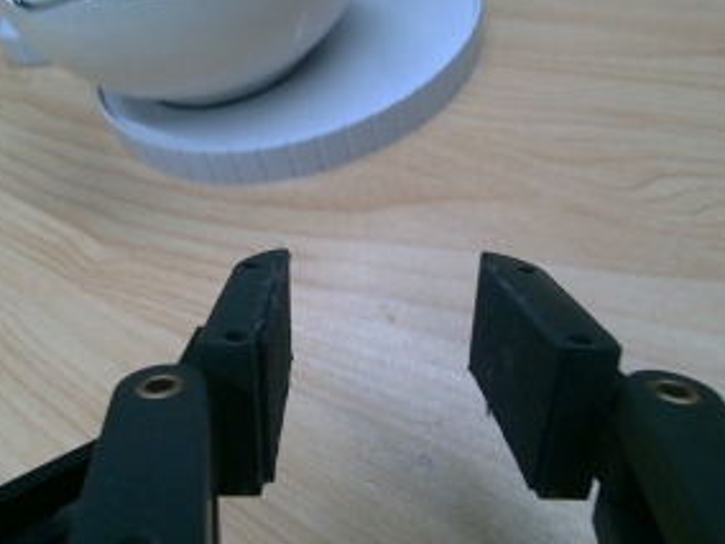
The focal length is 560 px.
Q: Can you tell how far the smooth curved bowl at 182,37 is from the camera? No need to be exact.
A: 162 millimeters from the camera.
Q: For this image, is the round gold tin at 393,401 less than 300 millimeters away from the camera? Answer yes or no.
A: I don't see a round gold tin.
